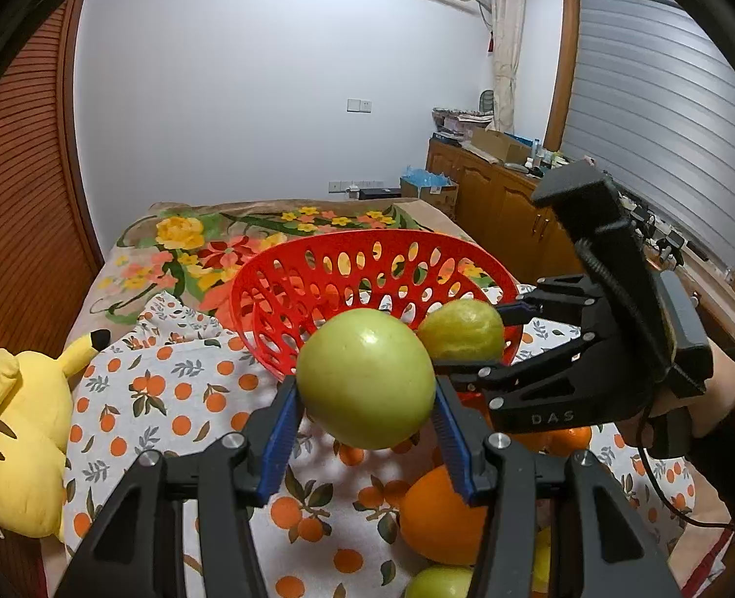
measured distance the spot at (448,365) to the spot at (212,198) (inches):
82.5
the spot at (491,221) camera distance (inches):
65.1
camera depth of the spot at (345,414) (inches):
3.6
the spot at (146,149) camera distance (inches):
53.6
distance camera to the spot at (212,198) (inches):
70.4
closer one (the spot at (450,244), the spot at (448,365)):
spot at (448,365)
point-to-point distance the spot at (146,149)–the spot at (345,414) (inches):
84.9
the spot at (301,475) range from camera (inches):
8.1
